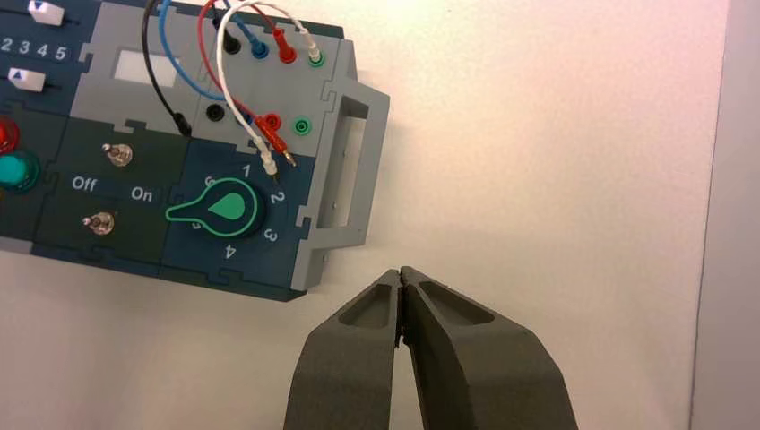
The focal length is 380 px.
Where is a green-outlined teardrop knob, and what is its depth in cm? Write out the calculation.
Location: (225, 210)
Edges: (209, 231), (225, 177)
Size in pixels = sqrt((225 - 209)^2 + (231 - 177)^2) = 56 px
Actual size ≈ 3.9 cm
Distance from the camera = focal length * actual size / size in pixels = 380 * 3.9 / 56 = 26.5 cm
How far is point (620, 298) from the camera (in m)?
0.354
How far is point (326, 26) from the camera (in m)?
0.308
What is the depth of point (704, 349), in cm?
33.9
